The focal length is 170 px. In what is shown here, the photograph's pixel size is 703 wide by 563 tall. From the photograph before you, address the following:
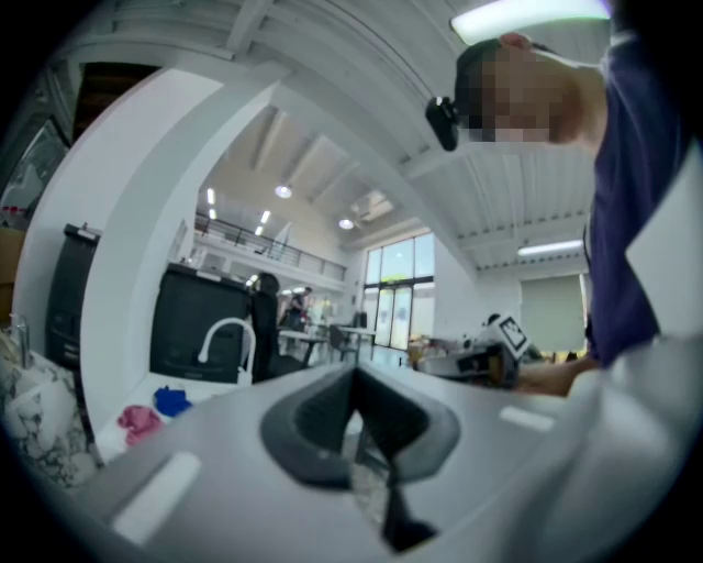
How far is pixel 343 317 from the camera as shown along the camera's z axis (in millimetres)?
6784

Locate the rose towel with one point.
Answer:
[138,419]

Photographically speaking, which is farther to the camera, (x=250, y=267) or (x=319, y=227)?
(x=319, y=227)

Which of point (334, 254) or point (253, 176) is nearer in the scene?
point (253, 176)

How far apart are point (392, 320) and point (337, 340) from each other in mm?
3442

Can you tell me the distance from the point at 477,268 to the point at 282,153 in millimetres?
6422

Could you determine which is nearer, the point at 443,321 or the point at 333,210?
the point at 443,321

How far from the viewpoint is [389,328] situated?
18.555ft

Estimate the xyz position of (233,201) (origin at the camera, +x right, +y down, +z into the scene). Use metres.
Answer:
(-4.175, -2.841, 4.673)

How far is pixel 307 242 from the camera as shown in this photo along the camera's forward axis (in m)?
6.537

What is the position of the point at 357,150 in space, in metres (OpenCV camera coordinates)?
(0.038, -1.197, 1.248)

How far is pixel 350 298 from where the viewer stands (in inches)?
280.23

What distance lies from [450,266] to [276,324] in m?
4.787

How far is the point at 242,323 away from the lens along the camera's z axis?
0.595 metres

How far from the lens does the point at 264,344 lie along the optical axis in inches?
42.73

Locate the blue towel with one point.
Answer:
(171,403)

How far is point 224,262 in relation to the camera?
487.9cm

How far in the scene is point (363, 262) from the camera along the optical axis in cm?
734.0

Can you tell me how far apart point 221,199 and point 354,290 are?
6189 mm
